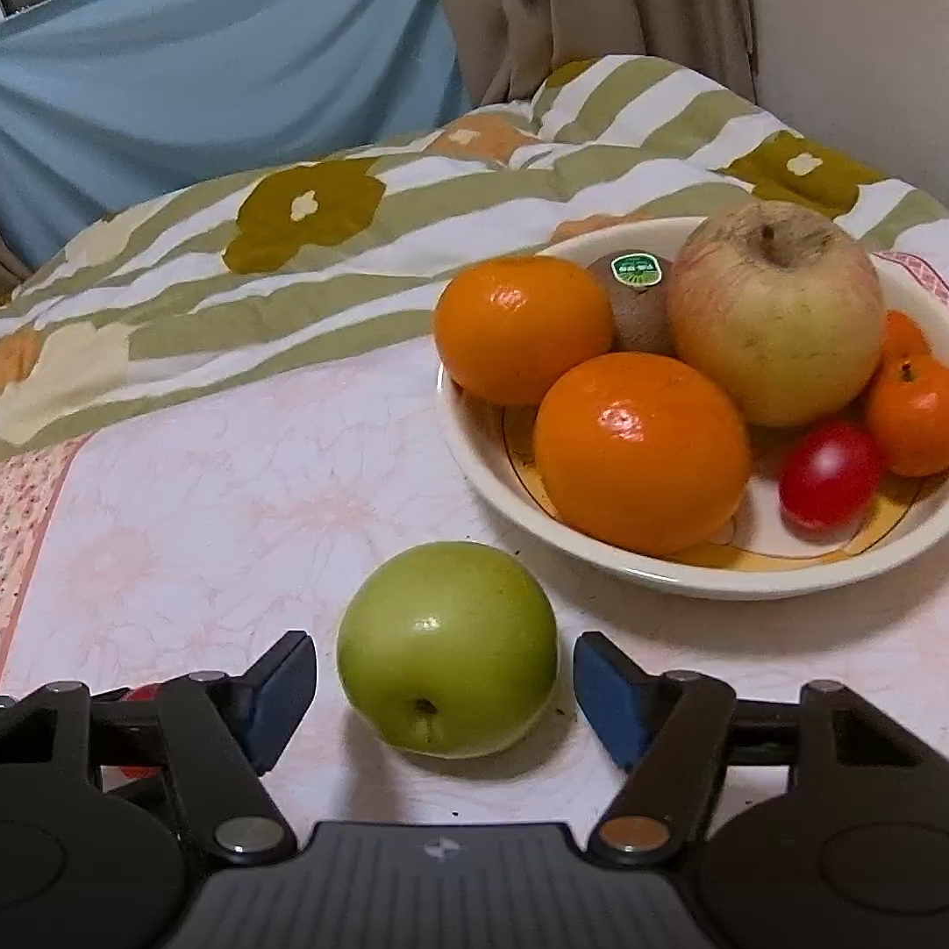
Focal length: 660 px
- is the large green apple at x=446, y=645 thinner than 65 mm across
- yes
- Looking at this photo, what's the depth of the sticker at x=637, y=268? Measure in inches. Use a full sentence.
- The distance from the camera to the sticker at x=637, y=268 is 9 in.
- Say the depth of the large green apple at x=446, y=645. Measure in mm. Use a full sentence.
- Relative to the camera, the large green apple at x=446, y=645 sits at a depth of 124 mm.
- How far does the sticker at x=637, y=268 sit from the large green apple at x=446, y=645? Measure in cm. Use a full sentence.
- A string stretched from the large green apple at x=446, y=645 to the sticker at x=637, y=268 would measure 17 cm.
